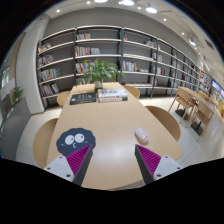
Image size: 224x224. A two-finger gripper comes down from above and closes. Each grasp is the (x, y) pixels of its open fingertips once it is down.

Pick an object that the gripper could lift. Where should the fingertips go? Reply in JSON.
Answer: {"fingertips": [[136, 141], [150, 139]]}

